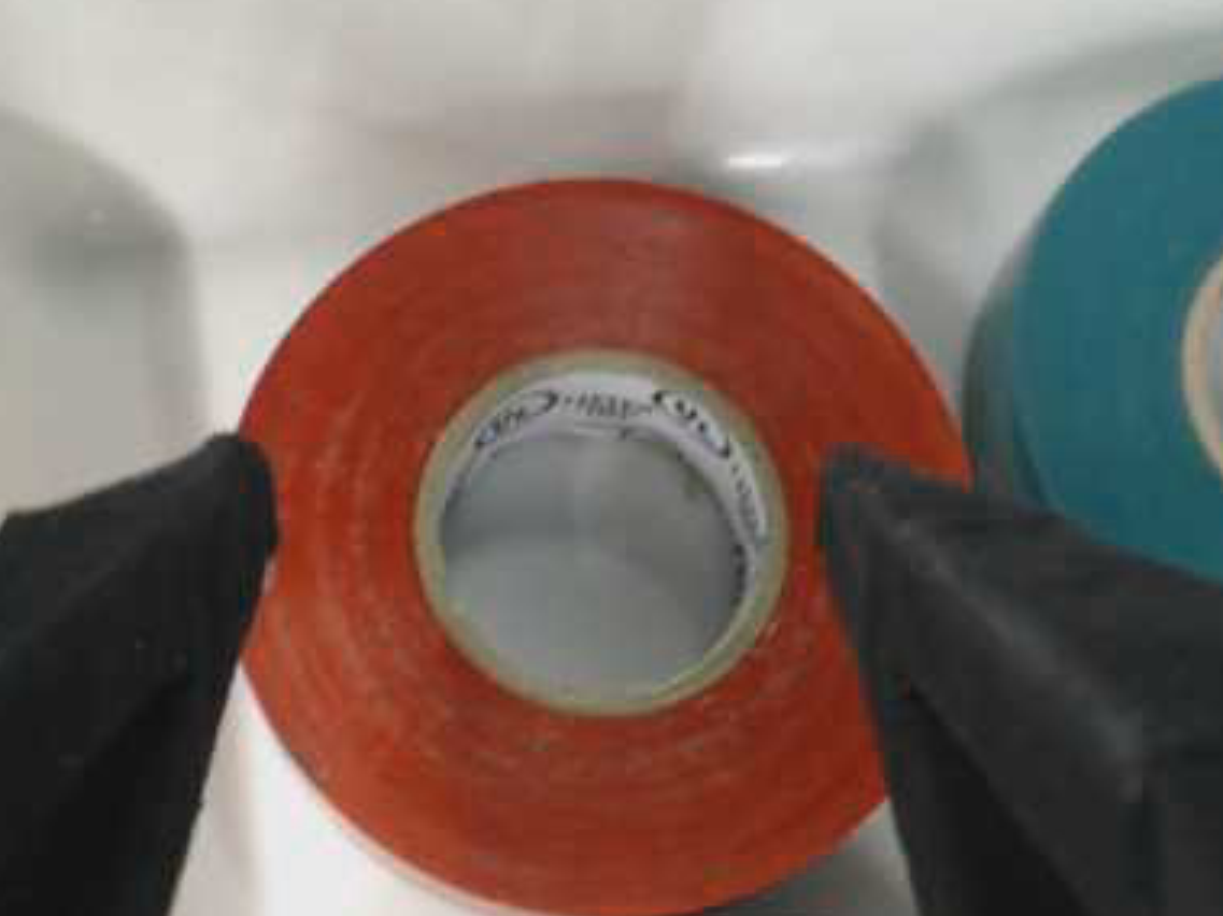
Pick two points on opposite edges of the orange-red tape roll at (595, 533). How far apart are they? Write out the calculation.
Actual size ≈ 7.2 cm
Opposite edges: (484, 898), (672, 190)
Size in pixels = sqrt((672 - 484)^2 + (898 - 190)^2) = 733 px
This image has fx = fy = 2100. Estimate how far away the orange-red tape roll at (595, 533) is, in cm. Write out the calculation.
Depth = focal length * actual size / size in pixels = 2100 * 7.2 / 733 = 20.6 cm
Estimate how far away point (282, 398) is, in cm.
20.1
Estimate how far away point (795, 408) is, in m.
0.20
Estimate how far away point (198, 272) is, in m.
0.23
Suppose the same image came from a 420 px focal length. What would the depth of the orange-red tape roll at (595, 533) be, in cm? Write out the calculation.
Depth = focal length * actual size / size in pixels = 420 * 7.2 / 733 = 4.1 cm
